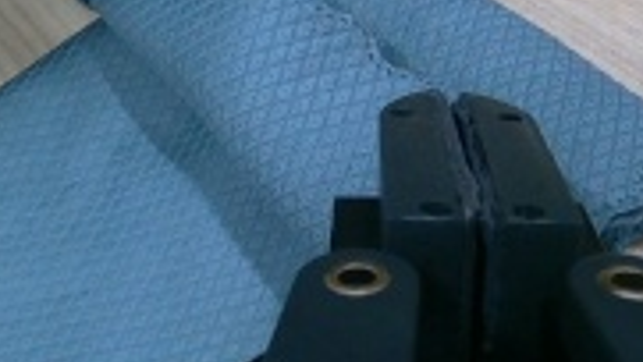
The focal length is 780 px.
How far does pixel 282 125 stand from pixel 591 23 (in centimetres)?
7.9

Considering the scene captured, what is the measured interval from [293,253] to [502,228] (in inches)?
2.19

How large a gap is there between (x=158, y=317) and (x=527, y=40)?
75 mm

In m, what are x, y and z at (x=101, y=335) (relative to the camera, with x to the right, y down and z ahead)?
(-0.035, 0.025, 0.130)

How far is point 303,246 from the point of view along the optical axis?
0.12m

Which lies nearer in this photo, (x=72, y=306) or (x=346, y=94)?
(x=346, y=94)

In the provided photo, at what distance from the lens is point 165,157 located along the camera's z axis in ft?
0.51

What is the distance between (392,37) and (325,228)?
4.7cm

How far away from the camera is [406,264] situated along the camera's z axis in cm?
7.0

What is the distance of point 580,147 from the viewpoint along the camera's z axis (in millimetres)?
107

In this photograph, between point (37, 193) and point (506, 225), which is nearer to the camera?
point (506, 225)

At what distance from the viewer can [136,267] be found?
13.8 cm

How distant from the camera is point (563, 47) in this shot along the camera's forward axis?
121mm

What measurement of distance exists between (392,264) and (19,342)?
0.322 ft

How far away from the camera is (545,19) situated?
0.517 ft

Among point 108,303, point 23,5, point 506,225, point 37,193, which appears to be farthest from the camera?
point 23,5

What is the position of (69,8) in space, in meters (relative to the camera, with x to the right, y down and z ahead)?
(-0.060, -0.042, 0.190)

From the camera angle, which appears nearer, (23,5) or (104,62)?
(104,62)

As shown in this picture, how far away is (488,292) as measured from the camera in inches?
2.98

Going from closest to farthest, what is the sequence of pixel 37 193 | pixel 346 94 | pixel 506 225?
1. pixel 506 225
2. pixel 346 94
3. pixel 37 193

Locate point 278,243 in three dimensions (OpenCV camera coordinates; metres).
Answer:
(-0.006, 0.010, 0.126)

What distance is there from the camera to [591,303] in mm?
65

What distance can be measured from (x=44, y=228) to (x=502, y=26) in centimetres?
9.6
